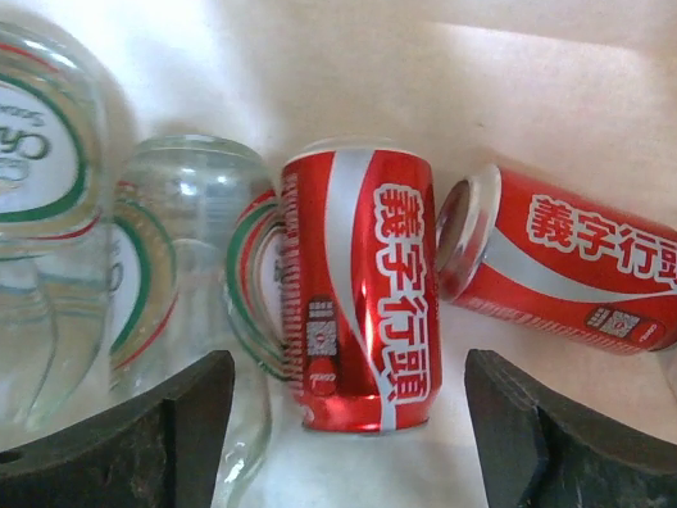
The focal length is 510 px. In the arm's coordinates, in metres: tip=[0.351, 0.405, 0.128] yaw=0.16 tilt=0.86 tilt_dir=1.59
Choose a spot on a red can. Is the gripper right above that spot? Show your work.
Red can: pixel (537, 255)
Spot straight below the gripper: (321, 327)
Offset right in the picture ≈ 0.079 m
Offset up in the picture ≈ 0.033 m
Picture right, in the arm's axes = (cos(yaw), sin(yaw)) = (cos(0.16), sin(0.16)) = (0.987, 0.159)
Picture up, in the arm's axes = (-sin(yaw), cos(yaw)) = (-0.159, 0.987)
Move = offset right × picture right + offset up × picture up = 0.079 × (0.987, 0.159) + 0.033 × (-0.159, 0.987) = (0.073, 0.045) m
Target = tip + move = (0.351, 0.405) + (0.073, 0.045) = (0.424, 0.450) m
Distance to move = √(0.073² + 0.045²) = 0.086 m
Lined up (within 0.02 m)? 0.086 ≥ 0.02, so no
